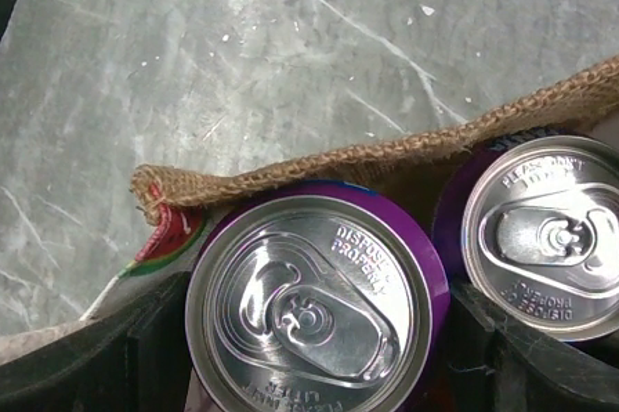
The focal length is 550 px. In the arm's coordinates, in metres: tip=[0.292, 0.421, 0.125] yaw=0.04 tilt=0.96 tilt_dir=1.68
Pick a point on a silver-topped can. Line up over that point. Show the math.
Silver-topped can: pixel (317, 296)
Spot straight below the gripper: (333, 284)
Gap right in the picture ≈ 0.001 m
Gap up in the picture ≈ -0.002 m
Picture right, in the arm's axes = (cos(yaw), sin(yaw)) = (cos(0.04), sin(0.04)) = (0.999, 0.040)
Picture up, in the arm's axes = (-sin(yaw), cos(yaw)) = (-0.040, 0.999)
Move = gap right × picture right + gap up × picture up = 0.001 × (0.999, 0.040) + (-0.002) × (-0.040, 0.999) = (0.001, -0.002) m
Target = tip + move = (0.292, 0.421) + (0.001, -0.002) = (0.293, 0.419) m
Length of the move = √(0.001² + (-0.002)²) = 0.002 m
Lined up already (within 0.02 m)? 0.002 < 0.02, so yes
